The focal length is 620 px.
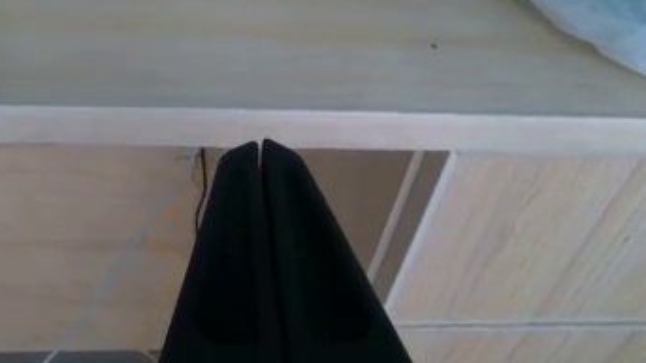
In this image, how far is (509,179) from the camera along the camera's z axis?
12.66 inches

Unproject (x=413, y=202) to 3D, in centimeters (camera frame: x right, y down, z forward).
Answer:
(4.7, 1.1, 33.3)

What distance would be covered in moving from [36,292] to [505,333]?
0.909 metres

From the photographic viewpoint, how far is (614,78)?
1.056 ft

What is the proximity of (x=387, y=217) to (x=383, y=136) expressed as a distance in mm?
89

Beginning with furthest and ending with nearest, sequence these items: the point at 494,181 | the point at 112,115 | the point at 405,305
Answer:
the point at 405,305
the point at 494,181
the point at 112,115

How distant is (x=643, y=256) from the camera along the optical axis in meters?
0.389

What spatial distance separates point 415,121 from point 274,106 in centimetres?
6.3

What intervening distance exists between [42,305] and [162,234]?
30.2 cm

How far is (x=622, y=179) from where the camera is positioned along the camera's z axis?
13.27 inches

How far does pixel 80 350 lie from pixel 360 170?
3.373 feet

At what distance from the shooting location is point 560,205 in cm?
34.3

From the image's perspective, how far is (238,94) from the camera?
0.900ft

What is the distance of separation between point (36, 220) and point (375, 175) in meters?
0.759

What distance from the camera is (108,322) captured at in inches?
45.71

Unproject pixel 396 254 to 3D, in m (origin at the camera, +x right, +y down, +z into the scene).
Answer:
(0.041, 0.042, 0.357)

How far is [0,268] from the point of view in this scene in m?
0.993

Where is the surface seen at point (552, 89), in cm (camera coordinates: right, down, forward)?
(10.6, -4.3, 30.7)

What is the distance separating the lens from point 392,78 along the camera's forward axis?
0.964 feet

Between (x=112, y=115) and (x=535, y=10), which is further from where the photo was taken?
(x=535, y=10)

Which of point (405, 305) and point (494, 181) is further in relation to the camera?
point (405, 305)

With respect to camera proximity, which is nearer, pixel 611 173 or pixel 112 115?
pixel 112 115

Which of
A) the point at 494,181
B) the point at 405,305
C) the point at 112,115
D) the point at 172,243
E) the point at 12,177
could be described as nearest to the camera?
the point at 112,115
